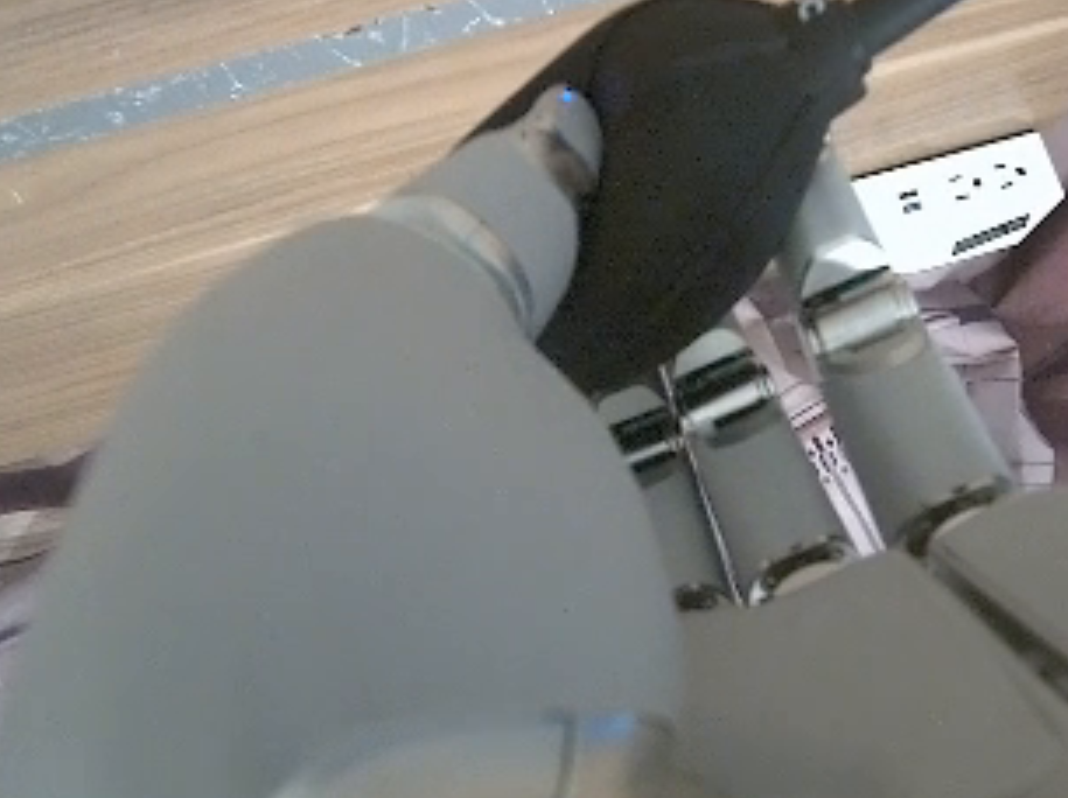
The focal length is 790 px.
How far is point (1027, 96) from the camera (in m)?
0.464
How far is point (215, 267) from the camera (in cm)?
38.9
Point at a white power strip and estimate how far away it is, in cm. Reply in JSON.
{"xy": [954, 204], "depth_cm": 49.7}
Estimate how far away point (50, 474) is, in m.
0.535
